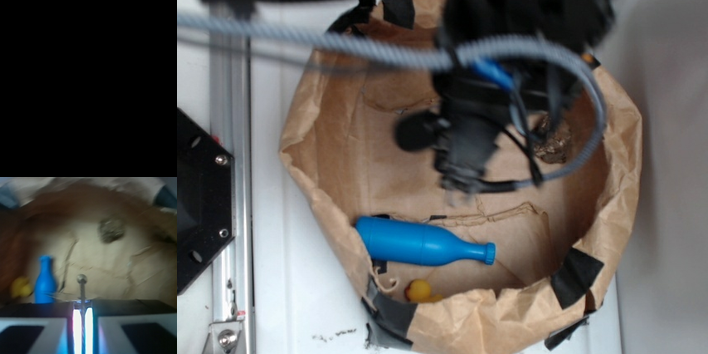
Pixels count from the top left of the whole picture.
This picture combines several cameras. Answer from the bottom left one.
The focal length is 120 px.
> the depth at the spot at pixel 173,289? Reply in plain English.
The spot at pixel 173,289 lies at roughly 0.180 m from the camera.
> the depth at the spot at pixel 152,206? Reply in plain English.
The spot at pixel 152,206 lies at roughly 0.097 m from the camera.
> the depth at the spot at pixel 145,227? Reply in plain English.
The spot at pixel 145,227 lies at roughly 0.189 m from the camera.
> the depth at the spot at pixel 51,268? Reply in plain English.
The spot at pixel 51,268 lies at roughly 0.183 m from the camera.
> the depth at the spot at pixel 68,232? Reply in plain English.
The spot at pixel 68,232 lies at roughly 0.196 m from the camera.
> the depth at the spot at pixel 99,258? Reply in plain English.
The spot at pixel 99,258 lies at roughly 0.198 m from the camera.
